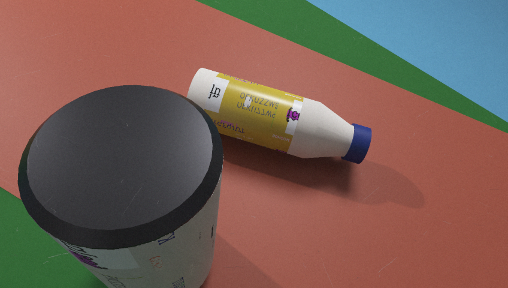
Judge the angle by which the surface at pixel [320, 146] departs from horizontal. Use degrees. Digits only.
72

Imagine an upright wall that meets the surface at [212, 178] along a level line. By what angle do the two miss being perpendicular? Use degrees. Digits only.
45

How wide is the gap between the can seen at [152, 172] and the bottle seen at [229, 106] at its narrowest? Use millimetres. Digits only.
62

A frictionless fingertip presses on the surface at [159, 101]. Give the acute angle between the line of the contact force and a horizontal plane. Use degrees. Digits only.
90

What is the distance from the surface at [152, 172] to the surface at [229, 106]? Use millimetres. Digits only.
136

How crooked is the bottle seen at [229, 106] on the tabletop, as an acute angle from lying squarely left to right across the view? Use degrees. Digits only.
15

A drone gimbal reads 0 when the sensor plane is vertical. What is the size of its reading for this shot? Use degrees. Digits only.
54

